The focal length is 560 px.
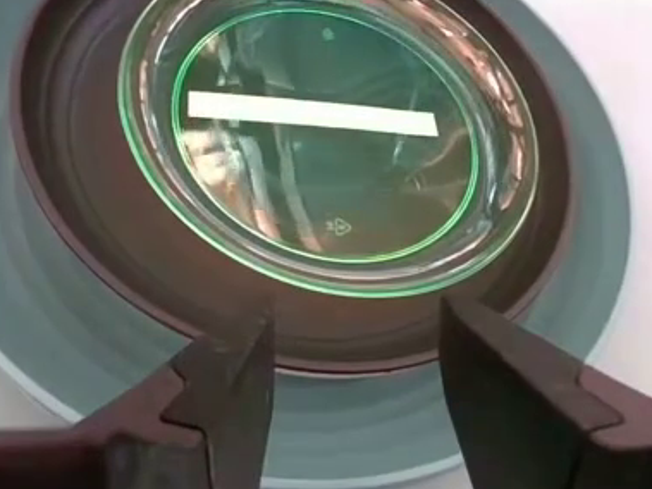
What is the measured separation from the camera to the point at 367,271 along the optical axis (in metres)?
0.174

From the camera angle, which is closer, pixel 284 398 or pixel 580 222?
pixel 284 398

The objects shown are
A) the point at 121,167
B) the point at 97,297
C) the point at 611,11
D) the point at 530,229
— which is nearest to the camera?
the point at 97,297

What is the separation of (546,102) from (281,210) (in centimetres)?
12.1

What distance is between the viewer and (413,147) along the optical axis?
0.689ft

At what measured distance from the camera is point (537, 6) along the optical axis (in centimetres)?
31.5

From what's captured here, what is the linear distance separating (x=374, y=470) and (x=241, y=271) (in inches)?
2.54

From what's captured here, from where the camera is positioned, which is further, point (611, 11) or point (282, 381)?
point (611, 11)

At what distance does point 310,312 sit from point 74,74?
10.7 cm

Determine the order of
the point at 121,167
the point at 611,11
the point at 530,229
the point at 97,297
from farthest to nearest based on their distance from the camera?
the point at 611,11 → the point at 530,229 → the point at 121,167 → the point at 97,297

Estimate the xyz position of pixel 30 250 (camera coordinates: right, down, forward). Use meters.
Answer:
(-0.080, 0.002, 0.149)

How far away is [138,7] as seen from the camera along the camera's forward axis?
196mm

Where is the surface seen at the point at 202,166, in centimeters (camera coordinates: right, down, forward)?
(-4.0, -2.5, 18.0)

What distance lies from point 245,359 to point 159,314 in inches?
3.04

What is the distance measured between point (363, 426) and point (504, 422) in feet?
0.246

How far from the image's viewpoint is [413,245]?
18.6cm

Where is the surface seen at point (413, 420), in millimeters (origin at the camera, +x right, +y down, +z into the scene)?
(24, 48, 153)

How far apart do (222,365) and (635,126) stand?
0.286 m

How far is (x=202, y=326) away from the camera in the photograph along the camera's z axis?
14.5cm

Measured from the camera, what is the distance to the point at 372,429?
0.150 metres

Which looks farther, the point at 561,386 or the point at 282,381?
the point at 282,381

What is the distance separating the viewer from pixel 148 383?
2.66 inches

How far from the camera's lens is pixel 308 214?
0.603 ft
